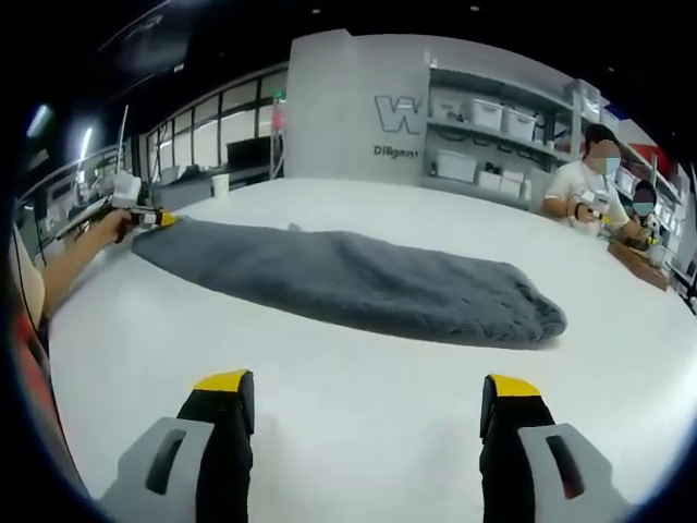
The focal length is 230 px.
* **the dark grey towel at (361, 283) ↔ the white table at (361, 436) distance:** 153 mm
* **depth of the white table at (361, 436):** 111 mm
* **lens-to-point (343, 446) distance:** 104 mm
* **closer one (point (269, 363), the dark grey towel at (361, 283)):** Point (269, 363)
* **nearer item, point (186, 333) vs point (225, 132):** Point (186, 333)
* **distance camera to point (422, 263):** 292 mm
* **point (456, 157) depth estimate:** 1887 mm
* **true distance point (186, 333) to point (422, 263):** 282 mm
